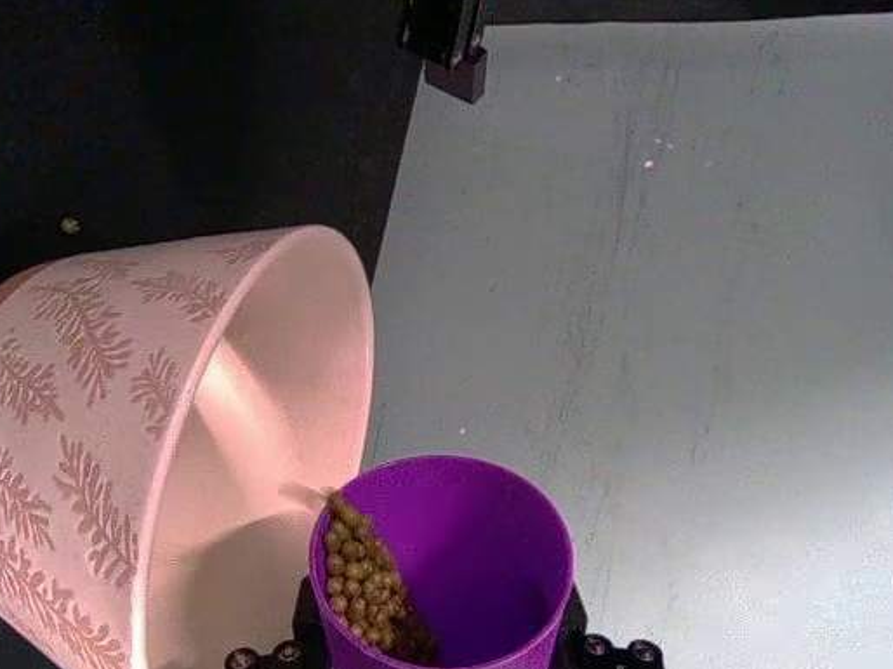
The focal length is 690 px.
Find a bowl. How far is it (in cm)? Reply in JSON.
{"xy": [96, 450], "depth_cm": 12.8}
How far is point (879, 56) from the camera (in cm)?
69.8
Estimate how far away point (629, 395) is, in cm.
70.7
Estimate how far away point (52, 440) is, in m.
0.134
